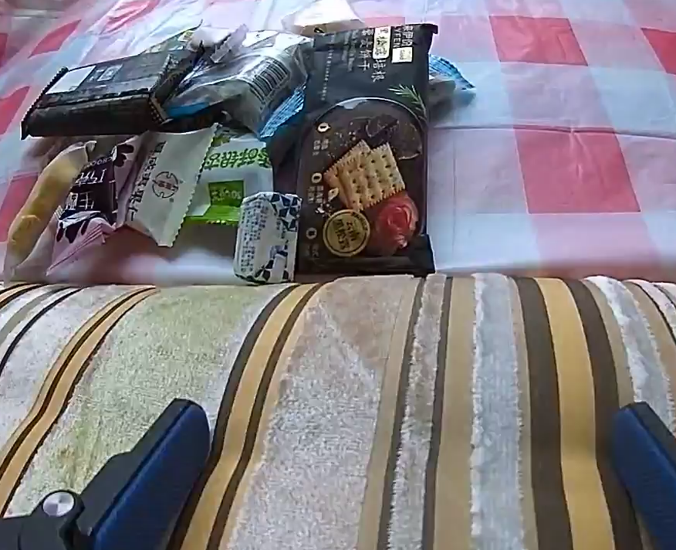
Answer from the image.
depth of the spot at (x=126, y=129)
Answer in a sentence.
Relative to the camera, the spot at (x=126, y=129) sits at a depth of 22.5 cm.
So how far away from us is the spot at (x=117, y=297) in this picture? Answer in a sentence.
The depth at the spot at (x=117, y=297) is 17.2 cm.
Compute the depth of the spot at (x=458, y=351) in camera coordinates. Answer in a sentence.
The camera is separated from the spot at (x=458, y=351) by 11.9 cm.
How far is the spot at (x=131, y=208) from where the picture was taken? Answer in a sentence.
In camera coordinates, the spot at (x=131, y=208) has a depth of 21.4 cm.
